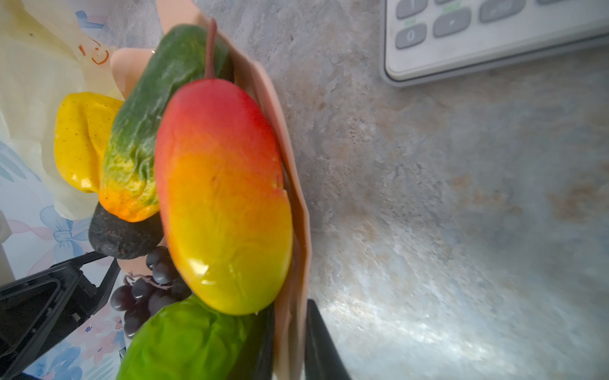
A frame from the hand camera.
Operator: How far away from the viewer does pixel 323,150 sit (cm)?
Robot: The camera is 14.0 cm from pixel 323,150.
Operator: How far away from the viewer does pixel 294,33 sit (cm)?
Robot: The camera is 14.4 cm from pixel 294,33.
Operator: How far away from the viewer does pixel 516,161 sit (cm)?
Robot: The camera is 8.7 cm from pixel 516,161.
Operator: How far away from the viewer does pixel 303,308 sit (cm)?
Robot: The camera is 8.3 cm from pixel 303,308.
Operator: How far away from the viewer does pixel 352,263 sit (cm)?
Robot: The camera is 13.6 cm from pixel 352,263.
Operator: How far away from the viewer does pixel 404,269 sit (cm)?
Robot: The camera is 11.7 cm from pixel 404,269.
